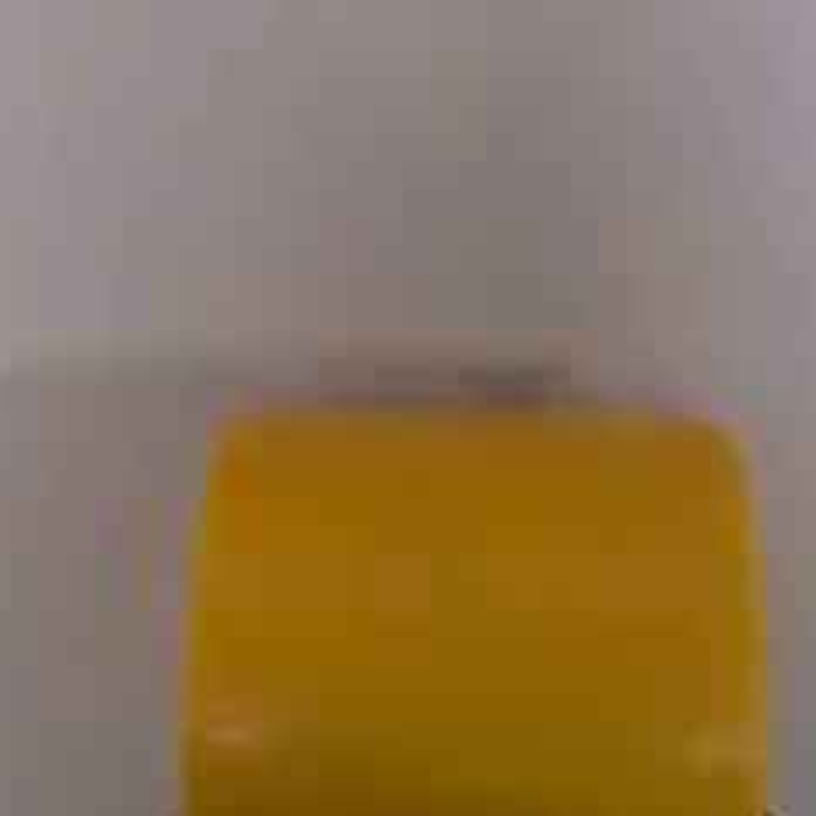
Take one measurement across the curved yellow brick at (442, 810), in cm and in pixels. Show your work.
Physical size: about 3.2 cm
Edges: (180, 810), (765, 810)
Apparent size = 765 - 180 = 585 px
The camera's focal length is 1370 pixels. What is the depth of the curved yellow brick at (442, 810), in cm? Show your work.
Distance = focal length * physical size / apparent size = 1370 * 3.2 / 585 = 7.5 cm
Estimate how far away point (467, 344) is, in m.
0.096
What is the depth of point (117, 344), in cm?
9.6
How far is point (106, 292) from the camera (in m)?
0.095
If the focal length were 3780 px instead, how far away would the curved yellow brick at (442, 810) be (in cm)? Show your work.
Distance = focal length * physical size / apparent size = 3780 * 3.2 / 585 = 20.7 cm
